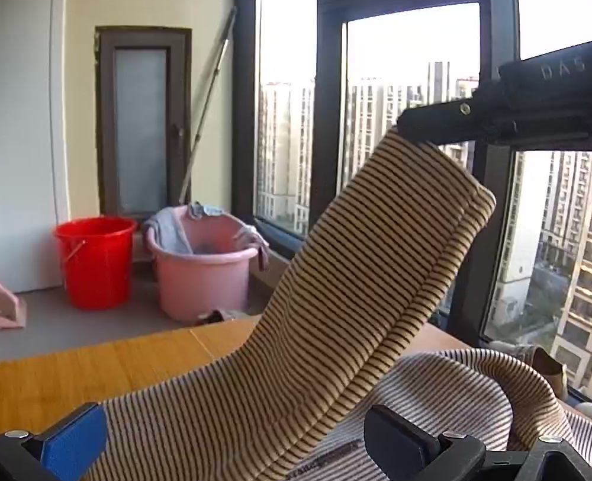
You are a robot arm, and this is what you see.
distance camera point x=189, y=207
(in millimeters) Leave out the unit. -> 1827
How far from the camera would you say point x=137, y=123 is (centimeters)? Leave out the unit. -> 184.3
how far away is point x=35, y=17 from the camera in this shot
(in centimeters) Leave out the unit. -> 144.3
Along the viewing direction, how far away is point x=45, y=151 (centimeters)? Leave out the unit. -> 161.9
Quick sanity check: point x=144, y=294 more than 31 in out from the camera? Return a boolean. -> true
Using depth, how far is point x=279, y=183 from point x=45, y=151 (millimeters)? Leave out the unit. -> 1024
